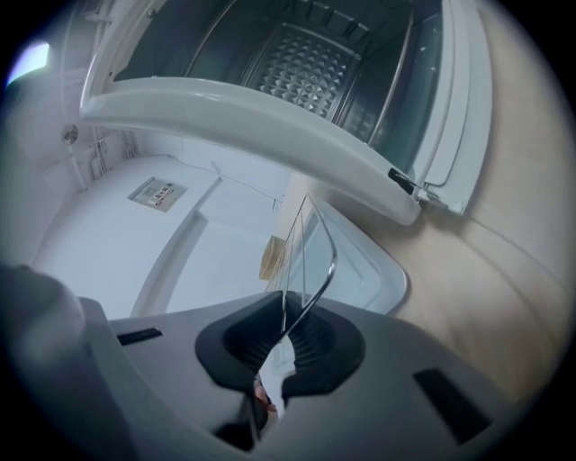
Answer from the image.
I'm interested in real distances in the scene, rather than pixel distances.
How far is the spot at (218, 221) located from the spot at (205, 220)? My estimate is 0.14 m.
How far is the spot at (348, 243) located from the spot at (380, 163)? My estimate is 0.12 m.
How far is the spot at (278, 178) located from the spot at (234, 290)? My estimate is 1.31 m.
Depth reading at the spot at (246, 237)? Approximately 1.38 m.
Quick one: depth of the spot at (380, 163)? I'd say 0.06 m.
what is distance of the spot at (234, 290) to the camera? Close to 1.00 m.
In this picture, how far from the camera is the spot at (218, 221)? I'd estimate 1.33 m.
